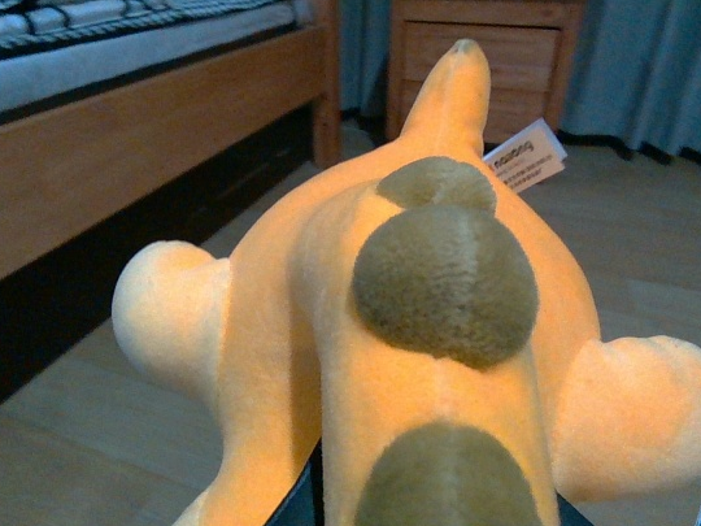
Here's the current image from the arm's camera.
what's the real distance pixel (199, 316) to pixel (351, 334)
8.6 cm

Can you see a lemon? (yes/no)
no

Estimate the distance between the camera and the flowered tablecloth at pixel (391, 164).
not in this picture

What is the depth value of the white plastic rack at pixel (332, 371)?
no white plastic rack in view

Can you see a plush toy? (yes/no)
yes

